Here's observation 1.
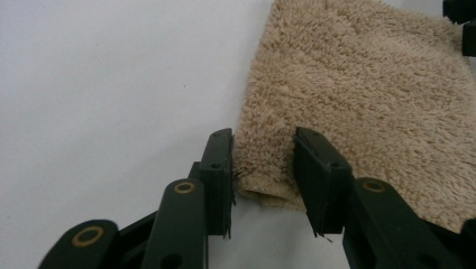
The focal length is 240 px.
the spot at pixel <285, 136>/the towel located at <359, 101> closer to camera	The spot at pixel <285, 136>.
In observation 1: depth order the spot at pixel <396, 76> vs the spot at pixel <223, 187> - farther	The spot at pixel <396, 76>.
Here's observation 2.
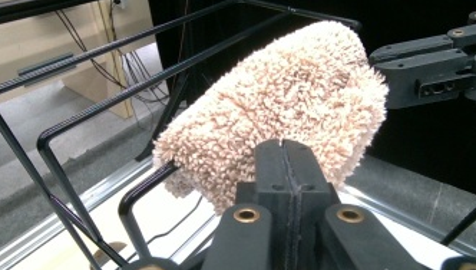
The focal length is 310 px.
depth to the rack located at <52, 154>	12.7 cm.
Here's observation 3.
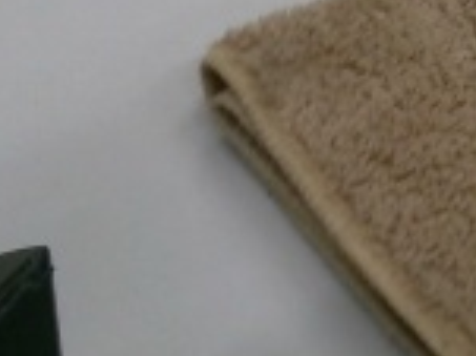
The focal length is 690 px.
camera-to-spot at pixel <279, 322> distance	15.6 cm.
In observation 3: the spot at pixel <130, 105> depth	19.3 cm.
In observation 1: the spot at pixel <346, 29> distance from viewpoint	14.5 cm.
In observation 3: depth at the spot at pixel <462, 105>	17.4 cm.
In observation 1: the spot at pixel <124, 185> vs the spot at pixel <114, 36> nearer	The spot at pixel <124, 185>.
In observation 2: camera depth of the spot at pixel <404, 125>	115.3 cm.
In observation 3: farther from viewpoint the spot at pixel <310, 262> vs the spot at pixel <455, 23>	The spot at pixel <455, 23>.
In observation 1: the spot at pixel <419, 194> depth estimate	10.2 cm.
